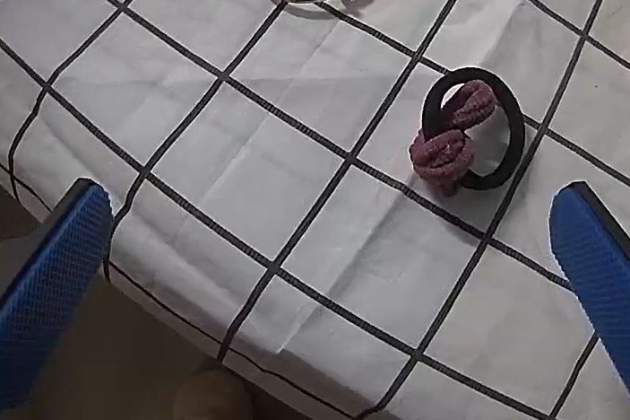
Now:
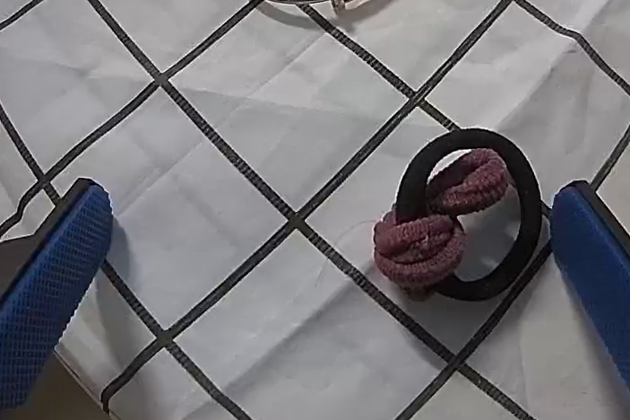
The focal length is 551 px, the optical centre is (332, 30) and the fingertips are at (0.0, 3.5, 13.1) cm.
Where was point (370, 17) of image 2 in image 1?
[370, 3]
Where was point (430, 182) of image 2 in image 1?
[442, 109]
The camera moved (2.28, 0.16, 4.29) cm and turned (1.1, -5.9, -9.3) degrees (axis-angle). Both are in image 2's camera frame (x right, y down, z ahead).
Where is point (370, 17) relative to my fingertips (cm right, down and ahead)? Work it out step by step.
Match in image 1: (370, 3)
Lens distortion: small
Without the rotation = (370, 3) rotated by (-1.1, 5.9, 9.3) degrees = (430, 24)
Parallax in x = 430 − 370 = 60 px
Pixels from centre = 430 − 332 = 98 px
Depth = (focal length × move right − pixels from centre × move ahead) / parallax = (551 × 2.28 − 98 × 4.29) / 60 = (1256.28 − 420.42) / 60 = 835.86 / 60 = 13.9 cm
Right of the camera = (x − centre x) × depth / focal length = (370 − 332) × 13.9 / 551 = 1.0 cm
Down from the camera = (y − centre y) × depth / focal length = (17 − 30) × 13.9 / 551 = -0.3 cm
From the fingertips = (right, down, depth) − fingertips = (1.0, -0.3, 13.9) − (0.0, 3.5, 13.1) = (1.0, -3.8, 0.8) cm
If I closed now, would that point be between the fingertips? no
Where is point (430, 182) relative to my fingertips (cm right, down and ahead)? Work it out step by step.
Match in image 1: (442, 109)
Lens distortion: small
Without the rotation = (442, 109) rotated by (-1.1, 5.9, 9.3) degrees = (487, 144)
Parallax in x = 487 − 430 = 57 px
Pixels from centre = 487 − 332 = 155 px
Depth = (focal length × move right − pixels from centre × move ahead) / parallax = (551 × 2.28 − 155 × 4.29) / 57 = (1256.28 − 664.95) / 57 = 591.33 / 57 = 10.4 cm
Right of the camera = (x − centre x) × depth / focal length = (430 − 332) × 10.4 / 551 = 1.8 cm
Down from the camera = (y − centre y) × depth / focal length = (182 − 30) × 10.4 / 551 = 2.9 cm
From the fingertips = (right, down, depth) − fingertips = (1.8, 2.9, 10.4) − (0.0, 3.5, 13.1) = (1.8, -0.6, -2.7) cm
If I closed now, would that point be between the fingertips? maybe
